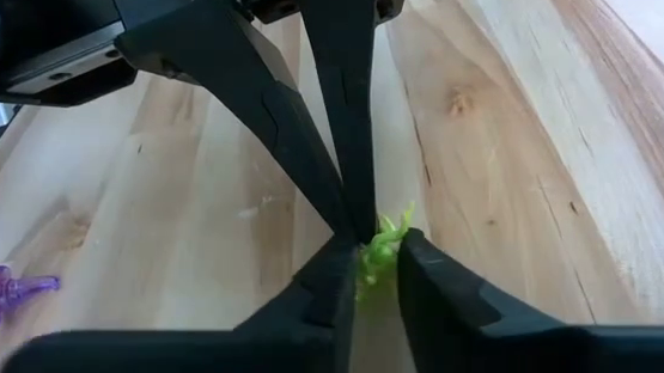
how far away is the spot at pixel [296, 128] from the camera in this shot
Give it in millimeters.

104 millimeters

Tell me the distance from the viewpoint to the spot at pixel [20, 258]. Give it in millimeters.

162 millimeters

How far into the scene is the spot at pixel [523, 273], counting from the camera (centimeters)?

10.0 centimeters

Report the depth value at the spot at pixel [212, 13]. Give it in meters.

0.088 meters

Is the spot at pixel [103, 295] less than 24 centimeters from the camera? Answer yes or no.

yes

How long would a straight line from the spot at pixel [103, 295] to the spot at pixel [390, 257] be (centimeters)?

10.1 centimeters

